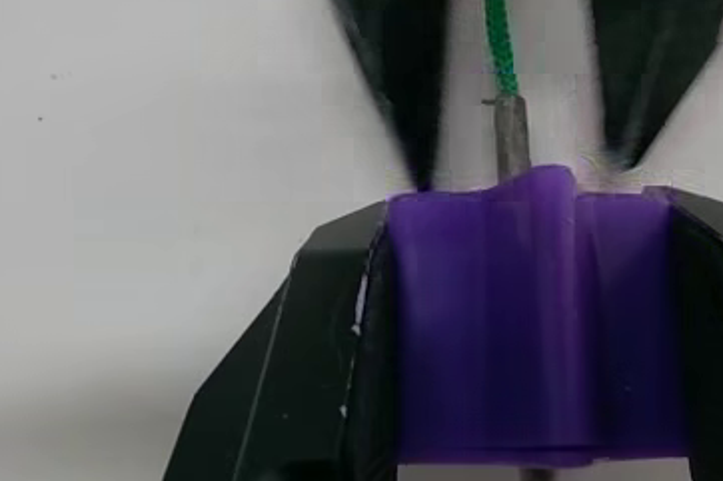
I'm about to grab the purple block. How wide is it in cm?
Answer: 2.9 cm
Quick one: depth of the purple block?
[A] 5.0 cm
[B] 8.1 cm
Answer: B
